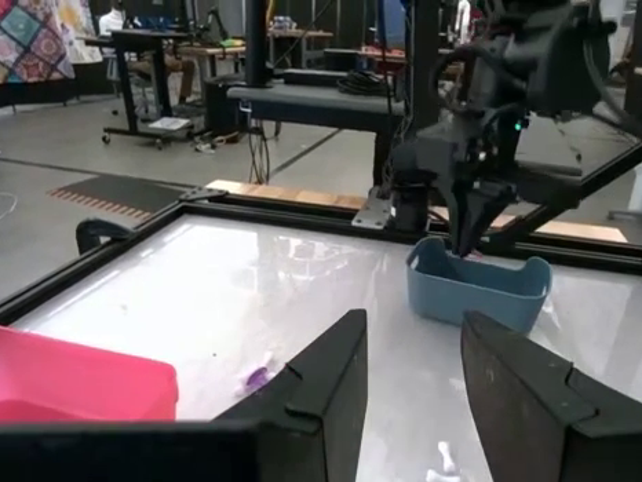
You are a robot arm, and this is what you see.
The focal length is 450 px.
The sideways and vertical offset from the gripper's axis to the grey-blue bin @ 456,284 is 0.072 m to the right and 0.133 m down.
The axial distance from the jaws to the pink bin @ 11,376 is 0.198 m.
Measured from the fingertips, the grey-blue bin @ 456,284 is 0.358 m away.
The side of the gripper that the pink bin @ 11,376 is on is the left.
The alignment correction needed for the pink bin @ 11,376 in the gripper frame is 0.300 m to the left and 0.158 m down.
